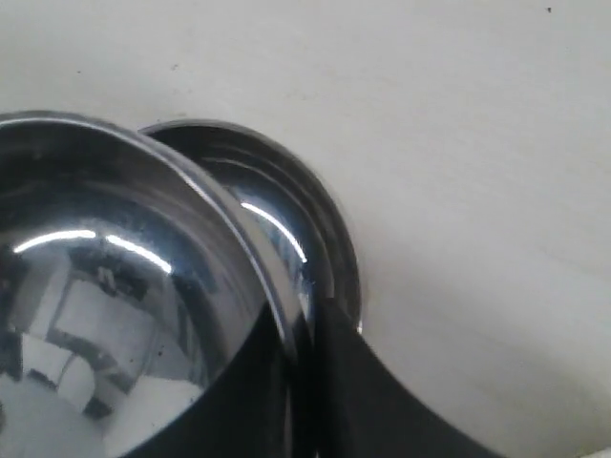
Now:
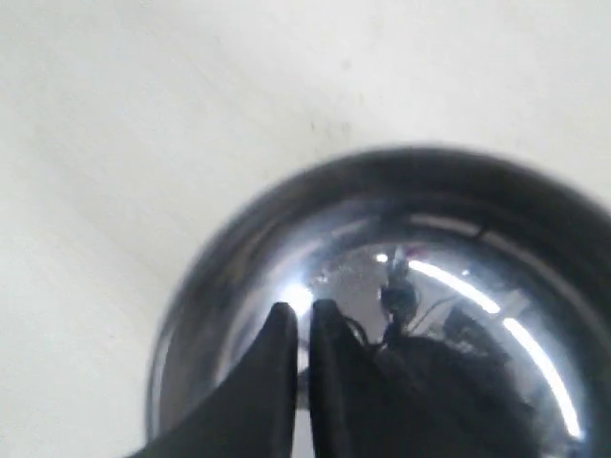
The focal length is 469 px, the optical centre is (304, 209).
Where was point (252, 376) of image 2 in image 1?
on the gripper
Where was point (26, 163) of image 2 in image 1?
out of view
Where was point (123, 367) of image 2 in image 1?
hidden
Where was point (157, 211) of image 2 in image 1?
hidden
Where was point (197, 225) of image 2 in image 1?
hidden
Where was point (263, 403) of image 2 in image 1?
on the gripper
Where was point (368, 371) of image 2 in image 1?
on the gripper
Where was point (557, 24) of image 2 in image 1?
out of view
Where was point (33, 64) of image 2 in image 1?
out of view
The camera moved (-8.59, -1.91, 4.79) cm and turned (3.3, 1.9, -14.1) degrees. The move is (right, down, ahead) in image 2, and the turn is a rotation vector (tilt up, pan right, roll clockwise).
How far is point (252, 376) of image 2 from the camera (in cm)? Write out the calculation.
Match in image 1: it moves with the camera, so can't triangulate
Depth ~ 8.1 cm
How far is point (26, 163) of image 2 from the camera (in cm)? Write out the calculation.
Match in image 1: out of view, so can't triangulate
Depth ~ 26.2 cm
